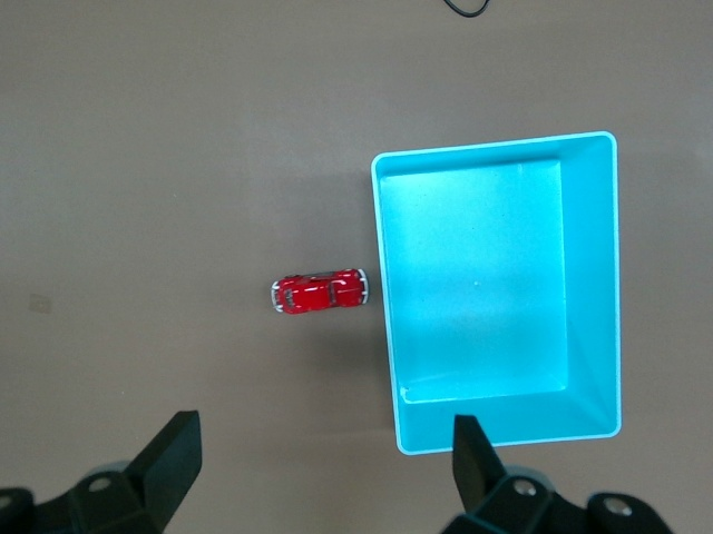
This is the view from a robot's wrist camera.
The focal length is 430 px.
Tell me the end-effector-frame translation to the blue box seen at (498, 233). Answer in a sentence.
It's 18.4 cm right, 6.1 cm up and 37.0 cm forward.

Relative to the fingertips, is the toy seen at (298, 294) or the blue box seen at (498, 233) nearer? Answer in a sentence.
The toy is the closer one.

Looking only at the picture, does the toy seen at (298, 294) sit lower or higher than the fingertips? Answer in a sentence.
The toy seen at (298, 294) is higher in the picture.

